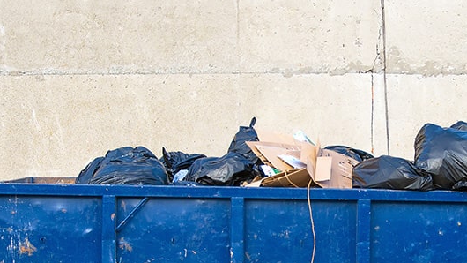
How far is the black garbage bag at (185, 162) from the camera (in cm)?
700.4
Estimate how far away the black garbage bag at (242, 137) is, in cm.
664.1
